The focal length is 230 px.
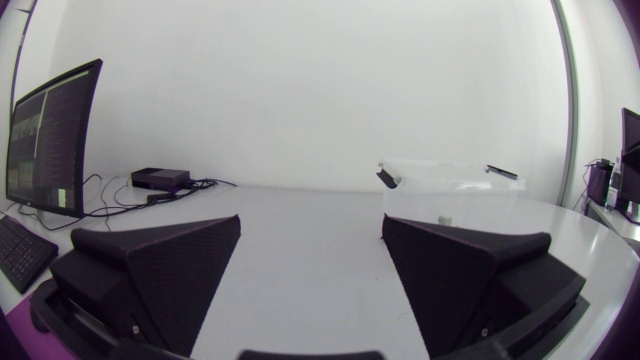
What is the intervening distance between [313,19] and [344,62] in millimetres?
200

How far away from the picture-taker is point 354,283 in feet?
1.070

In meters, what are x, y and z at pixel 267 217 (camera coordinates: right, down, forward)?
(-0.112, 0.141, 0.570)

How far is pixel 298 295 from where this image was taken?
297 millimetres

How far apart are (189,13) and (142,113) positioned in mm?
489

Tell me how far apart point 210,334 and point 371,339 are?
7.86 inches

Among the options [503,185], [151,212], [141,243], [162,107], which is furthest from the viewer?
[162,107]

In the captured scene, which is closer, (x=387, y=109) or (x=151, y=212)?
(x=151, y=212)

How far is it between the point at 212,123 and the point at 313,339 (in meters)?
0.779

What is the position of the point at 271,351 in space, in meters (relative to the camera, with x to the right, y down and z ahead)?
(-0.045, 0.218, 0.193)

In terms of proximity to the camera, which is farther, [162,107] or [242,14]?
[162,107]

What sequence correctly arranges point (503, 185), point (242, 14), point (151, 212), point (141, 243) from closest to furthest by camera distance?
point (141, 243) → point (503, 185) → point (151, 212) → point (242, 14)

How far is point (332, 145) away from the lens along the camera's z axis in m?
0.780

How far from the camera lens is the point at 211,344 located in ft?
0.610

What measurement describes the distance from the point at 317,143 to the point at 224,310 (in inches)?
24.22

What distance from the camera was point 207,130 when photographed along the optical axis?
2.623 feet

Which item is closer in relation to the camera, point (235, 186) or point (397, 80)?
point (397, 80)

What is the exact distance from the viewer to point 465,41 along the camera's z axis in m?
0.659

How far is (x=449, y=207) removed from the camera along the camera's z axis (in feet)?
0.995

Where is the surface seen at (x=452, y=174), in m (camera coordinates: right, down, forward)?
(0.332, 0.027, 0.456)

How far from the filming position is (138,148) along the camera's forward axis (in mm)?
837

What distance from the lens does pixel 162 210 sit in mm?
543

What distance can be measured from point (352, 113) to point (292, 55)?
0.961ft
